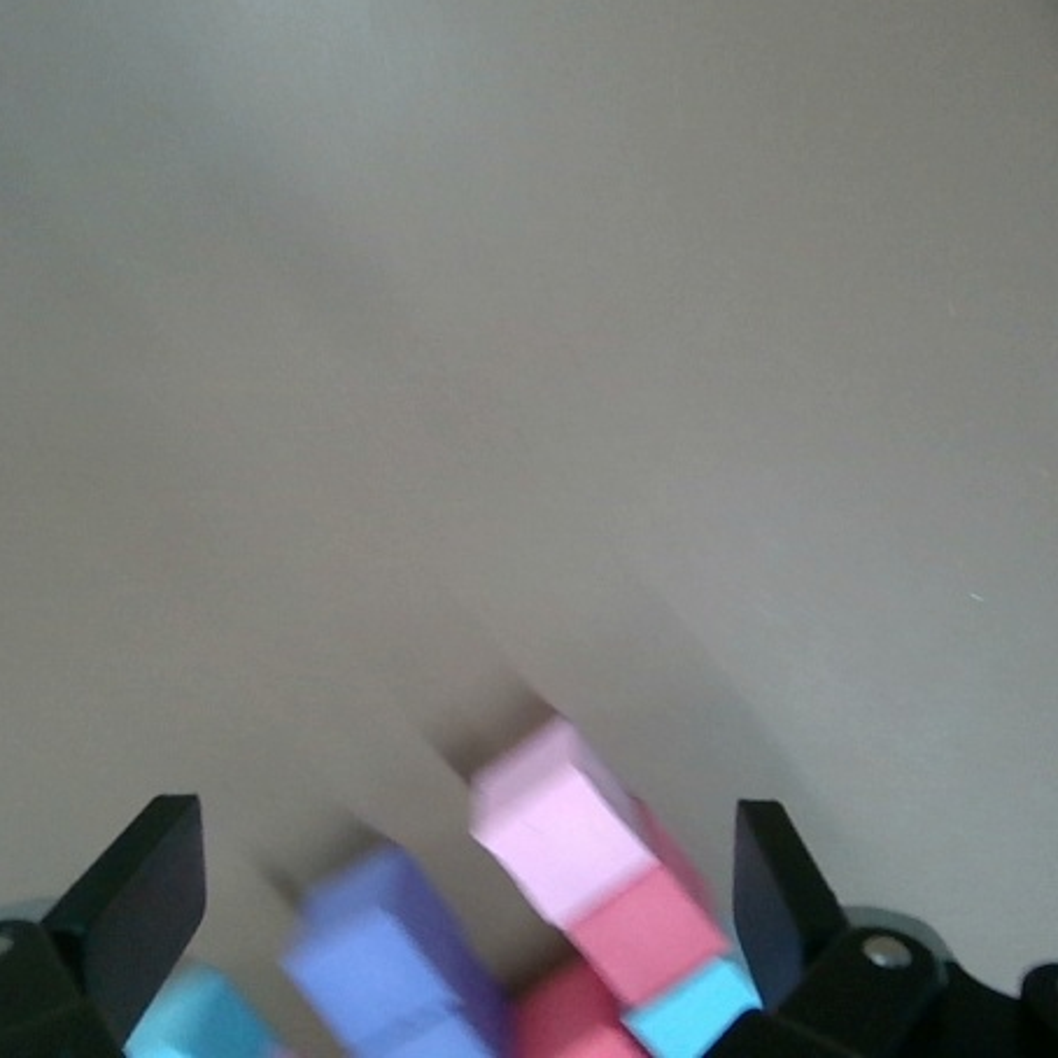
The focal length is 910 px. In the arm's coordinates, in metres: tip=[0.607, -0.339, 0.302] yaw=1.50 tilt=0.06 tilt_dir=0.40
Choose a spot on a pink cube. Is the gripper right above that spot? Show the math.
Pink cube: pixel (567, 1017)
Where the gripper would land: (487, 544)
Gap right in the picture ≈ 0.036 m
Gap up in the picture ≈ -0.253 m
Picture right, in the arm's axes = (cos(yaw), sin(yaw)) = (cos(1.50), sin(1.50)) = (0.071, 0.997)
Picture up, in the arm's axes = (-sin(yaw), cos(yaw)) = (-0.997, 0.071)
Move = gap right · picture right + gap up · picture up = 0.036 · (0.071, 0.997) + (-0.253) · (-0.997, 0.071) = (0.255, 0.018) m
New position = tip + move = (0.607, -0.339) + (0.255, 0.018) = (0.862, -0.321) m
Distance to move = √(0.255² + 0.018²) = 0.256 m
Lined up (within 0.02 m)? 0.256 ≥ 0.02, so no
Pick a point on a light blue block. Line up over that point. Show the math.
Light blue block: pixel (686, 1021)
Where the gripper would land: (487, 544)
Gap right in the picture ≈ 0.090 m
Gap up in the picture ≈ -0.222 m
Picture right, in the arm's axes = (cos(yaw), sin(yaw)) = (cos(1.50), sin(1.50)) = (0.071, 0.997)
Picture up, in the arm's axes = (-sin(yaw), cos(yaw)) = (-0.997, 0.071)
Move = gap right · picture right + gap up · picture up = 0.090 · (0.071, 0.997) + (-0.222) · (-0.997, 0.071) = (0.228, 0.074) m
New position = tip + move = (0.607, -0.339) + (0.228, 0.074) = (0.835, -0.265) m
Distance to move = √(0.228² + 0.074²) = 0.240 m
Lined up before the move (within 0.02 m)? 0.240 ≥ 0.02, so no
